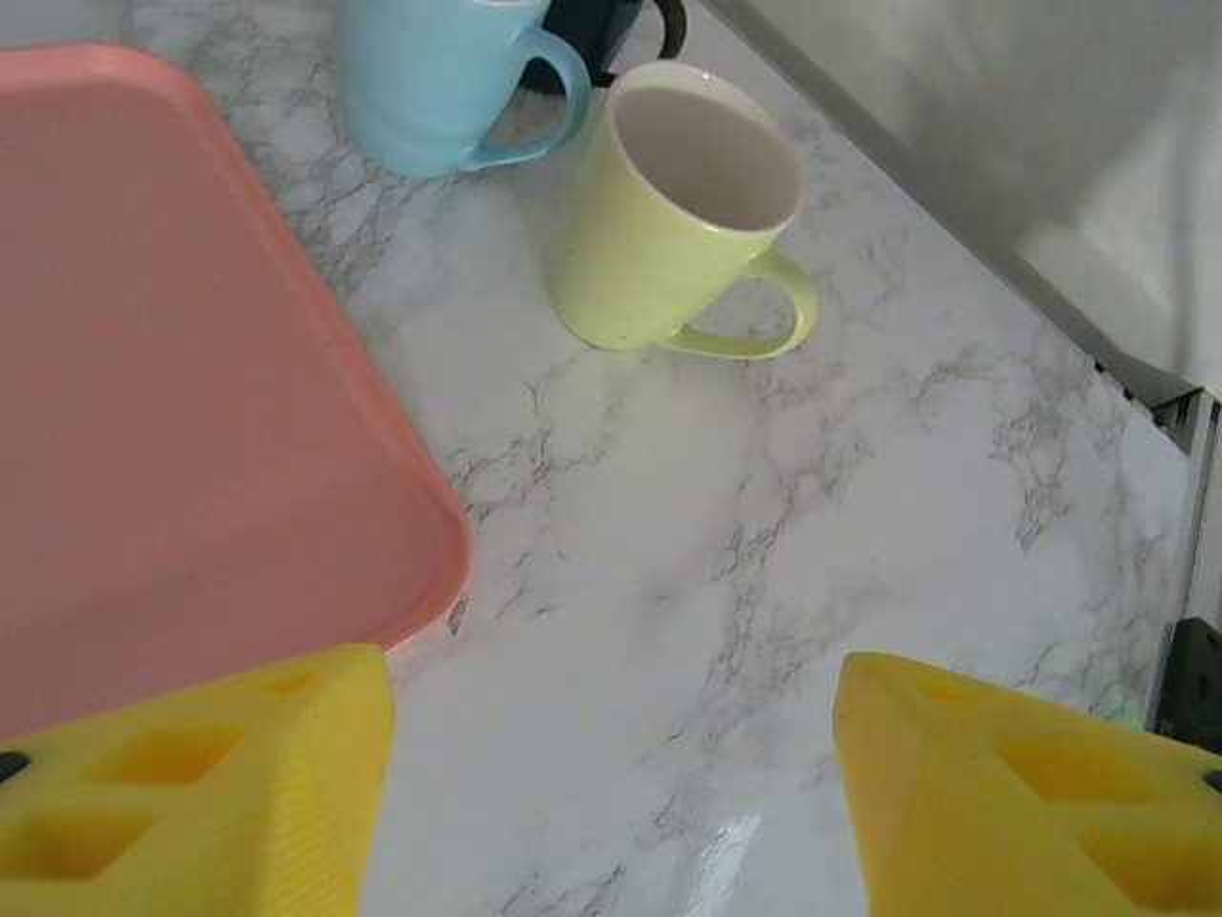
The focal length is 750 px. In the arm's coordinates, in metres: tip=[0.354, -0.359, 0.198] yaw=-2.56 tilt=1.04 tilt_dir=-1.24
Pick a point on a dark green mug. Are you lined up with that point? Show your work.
Dark green mug: pixel (596, 27)
Where the gripper would land if lowered vertically: (402, 775)
Offset right in the image ≈ 0.040 m
Offset up in the image ≈ 0.346 m
Image right, in the arm's axes = (cos(yaw), sin(yaw)) = (cos(-2.56), sin(-2.56)) = (-0.836, -0.549)
Image up, in the arm's axes = (-sin(yaw), cos(yaw)) = (0.549, -0.836)
Move = offset right · image right + offset up · image up = 0.040 · (-0.836, -0.549) + 0.346 · (0.549, -0.836) = (0.157, -0.311) m
Goal = tip + move = (0.354, -0.359) + (0.157, -0.311) = (0.511, -0.670) m
Distance to move = √(0.157² + (-0.311)²) = 0.348 m
Lined up (within 0.02 m)? 0.348 ≥ 0.02, so no
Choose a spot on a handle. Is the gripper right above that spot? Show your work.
Handle: pixel (770, 266)
Where the gripper would land if lowered vertically: (402, 775)
Offset right in the image ≈ 0.099 m
Offset up in the image ≈ 0.176 m
Image right, in the arm's axes = (cos(yaw), sin(yaw)) = (cos(-2.56), sin(-2.56)) = (-0.836, -0.549)
Image up, in the arm's axes = (-sin(yaw), cos(yaw)) = (0.549, -0.836)
Move = offset right · image right + offset up · image up = 0.099 · (-0.836, -0.549) + 0.176 · (0.549, -0.836) = (0.014, -0.201) m
Goal = tip + move = (0.354, -0.359) + (0.014, -0.201) = (0.368, -0.560) m
Distance to move = √(0.014² + (-0.201)²) = 0.201 m
Lined up (within 0.02 m)? 0.201 ≥ 0.02, so no
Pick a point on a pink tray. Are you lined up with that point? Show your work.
Pink tray: pixel (226, 501)
Where the gripper would land if lowered vertically: (402, 775)
Offset right in the image ≈ -0.072 m
Offset up in the image ≈ 0.083 m
Image right, in the arm's axes = (cos(yaw), sin(yaw)) = (cos(-2.56), sin(-2.56)) = (-0.836, -0.549)
Image up, in the arm's axes = (-sin(yaw), cos(yaw)) = (0.549, -0.836)
Move = offset right · image right + offset up · image up = -0.072 · (-0.836, -0.549) + 0.083 · (0.549, -0.836) = (0.106, -0.030) m
Goal = tip + move = (0.354, -0.359) + (0.106, -0.030) = (0.460, -0.389) m
Distance to move = √(0.106² + (-0.030)²) = 0.110 m
Lined up (within 0.02 m)? 0.110 ≥ 0.02, so no
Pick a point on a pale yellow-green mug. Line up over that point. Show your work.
Pale yellow-green mug: pixel (676, 239)
Where the gripper would land if lowered vertically: (402, 775)
Offset right in the image ≈ 0.059 m
Offset up in the image ≈ 0.174 m
Image right, in the arm's axes = (cos(yaw), sin(yaw)) = (cos(-2.56), sin(-2.56)) = (-0.836, -0.549)
Image up, in the arm's axes = (-sin(yaw), cos(yaw)) = (0.549, -0.836)
Move = offset right · image right + offset up · image up = 0.059 · (-0.836, -0.549) + 0.174 · (0.549, -0.836) = (0.046, -0.178) m
Goal = tip + move = (0.354, -0.359) + (0.046, -0.178) = (0.400, -0.537) m
Distance to move = √(0.046² + (-0.178)²) = 0.184 m
Lined up before moving (within 0.02 m)? 0.184 ≥ 0.02, so no
